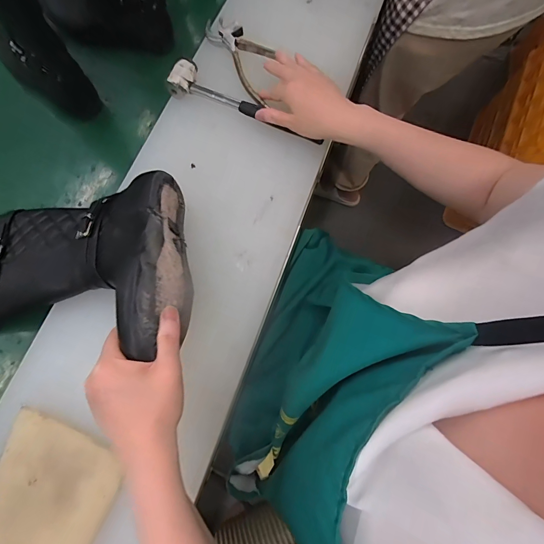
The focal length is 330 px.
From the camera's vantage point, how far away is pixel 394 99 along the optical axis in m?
0.87

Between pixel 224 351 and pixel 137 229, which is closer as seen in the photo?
pixel 137 229

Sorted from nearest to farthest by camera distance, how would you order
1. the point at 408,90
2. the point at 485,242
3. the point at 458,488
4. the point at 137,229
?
the point at 458,488 < the point at 485,242 < the point at 137,229 < the point at 408,90

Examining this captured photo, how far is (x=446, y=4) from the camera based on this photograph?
56.8 centimetres

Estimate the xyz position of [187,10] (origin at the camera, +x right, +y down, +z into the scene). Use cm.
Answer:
(-18.7, -57.6, 73.1)

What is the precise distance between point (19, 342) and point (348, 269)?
473mm

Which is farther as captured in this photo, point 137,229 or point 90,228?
point 90,228

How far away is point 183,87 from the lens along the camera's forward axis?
47.6cm

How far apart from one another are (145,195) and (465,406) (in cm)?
32.8

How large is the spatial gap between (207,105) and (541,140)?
84.8cm

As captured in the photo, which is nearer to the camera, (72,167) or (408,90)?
(72,167)

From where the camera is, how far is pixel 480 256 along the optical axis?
26.1 centimetres

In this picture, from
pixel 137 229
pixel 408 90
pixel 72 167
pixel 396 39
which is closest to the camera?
pixel 137 229

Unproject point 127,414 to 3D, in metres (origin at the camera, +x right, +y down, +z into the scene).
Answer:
(-0.114, 0.113, 0.263)

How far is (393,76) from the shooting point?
0.79 metres

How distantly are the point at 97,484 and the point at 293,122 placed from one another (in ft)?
1.59

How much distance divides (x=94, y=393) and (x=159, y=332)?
67mm

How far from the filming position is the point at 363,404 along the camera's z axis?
0.772 ft

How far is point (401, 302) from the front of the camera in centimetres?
28.7

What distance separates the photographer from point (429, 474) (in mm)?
169

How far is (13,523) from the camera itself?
0.33 m

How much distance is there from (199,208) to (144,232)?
144 millimetres

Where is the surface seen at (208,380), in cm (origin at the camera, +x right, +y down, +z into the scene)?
(-7.7, 13.3, 40.5)
